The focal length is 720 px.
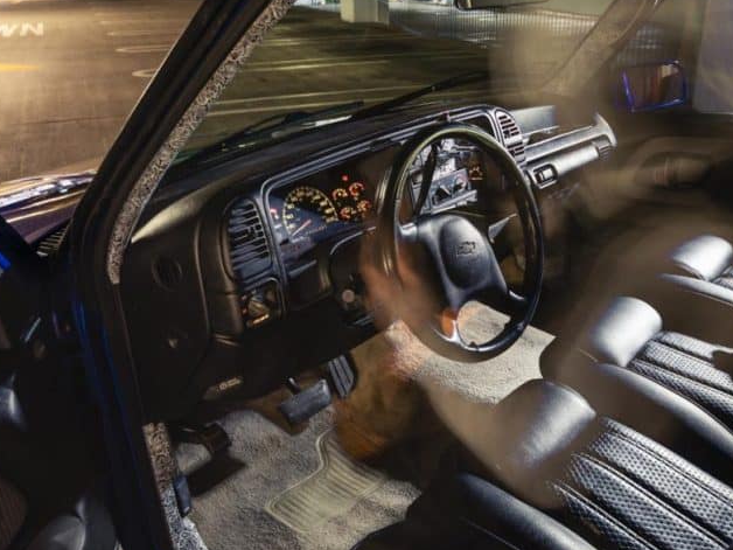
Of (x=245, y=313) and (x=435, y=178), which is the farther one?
(x=435, y=178)

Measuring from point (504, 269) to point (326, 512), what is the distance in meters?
1.43

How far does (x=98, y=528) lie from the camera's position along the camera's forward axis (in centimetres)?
140

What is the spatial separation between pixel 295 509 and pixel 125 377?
42.4 inches

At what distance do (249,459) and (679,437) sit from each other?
138cm

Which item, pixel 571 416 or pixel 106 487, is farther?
pixel 571 416

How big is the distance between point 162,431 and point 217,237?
0.48 metres

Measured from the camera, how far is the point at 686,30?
325 cm

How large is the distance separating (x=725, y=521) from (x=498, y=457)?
0.48 metres

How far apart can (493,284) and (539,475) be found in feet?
2.20

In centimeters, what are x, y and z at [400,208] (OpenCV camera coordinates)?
(10, -19, 204)

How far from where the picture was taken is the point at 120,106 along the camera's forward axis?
27.4 feet

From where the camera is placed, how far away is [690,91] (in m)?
3.32

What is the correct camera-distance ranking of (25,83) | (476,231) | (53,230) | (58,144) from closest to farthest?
1. (53,230)
2. (476,231)
3. (58,144)
4. (25,83)

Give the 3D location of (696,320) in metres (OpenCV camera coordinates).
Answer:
(1.11, 0.15, 2.41)

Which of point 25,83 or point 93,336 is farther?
point 25,83

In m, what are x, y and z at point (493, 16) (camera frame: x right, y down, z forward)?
(2.72, -5.52, 15.66)

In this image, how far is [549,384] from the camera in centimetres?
182

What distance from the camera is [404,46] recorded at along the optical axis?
14.1 m

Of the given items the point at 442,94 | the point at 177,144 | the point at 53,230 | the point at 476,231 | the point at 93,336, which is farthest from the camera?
the point at 442,94

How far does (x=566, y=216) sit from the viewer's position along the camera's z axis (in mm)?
3456

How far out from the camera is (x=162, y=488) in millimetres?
1547

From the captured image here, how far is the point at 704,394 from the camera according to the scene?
2.00m
